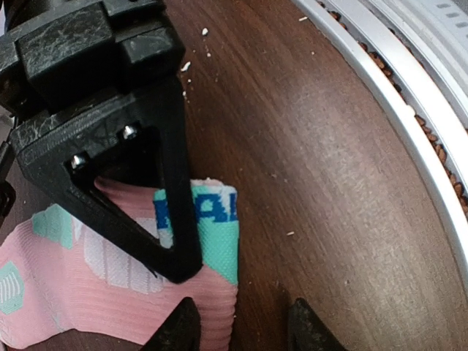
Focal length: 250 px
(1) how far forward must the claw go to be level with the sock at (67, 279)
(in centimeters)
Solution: 1.7 cm.
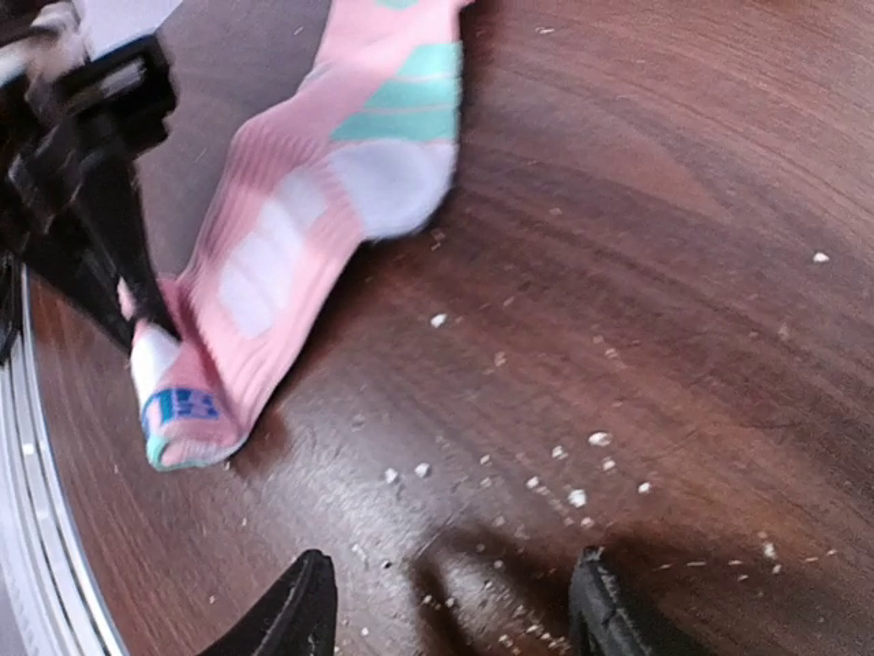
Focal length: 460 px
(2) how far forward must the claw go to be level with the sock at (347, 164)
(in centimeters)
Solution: 9.4 cm.
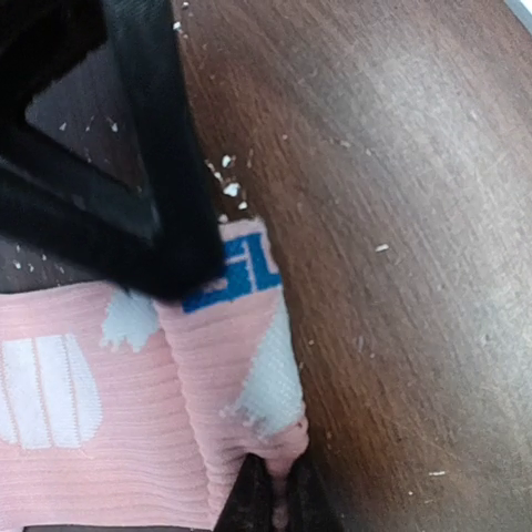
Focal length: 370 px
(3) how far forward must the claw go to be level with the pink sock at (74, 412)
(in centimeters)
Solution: 1.8 cm.
